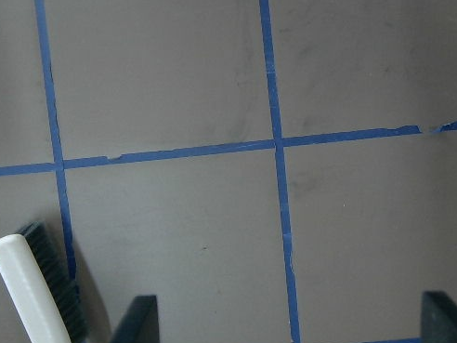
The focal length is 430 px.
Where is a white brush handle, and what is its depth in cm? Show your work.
Pixel: (27, 286)
Endpoints: (16, 308), (50, 292)
Apparent size = √((50 − 16)² + (308 − 292)²) = 38 px
Actual size ≈ 3.7 cm
Distance = focal length × actual size / apparent size = 430 × 3.7 / 38 = 41.9 cm
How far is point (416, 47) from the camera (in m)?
0.456
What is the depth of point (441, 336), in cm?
12.9
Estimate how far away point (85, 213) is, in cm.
47.8
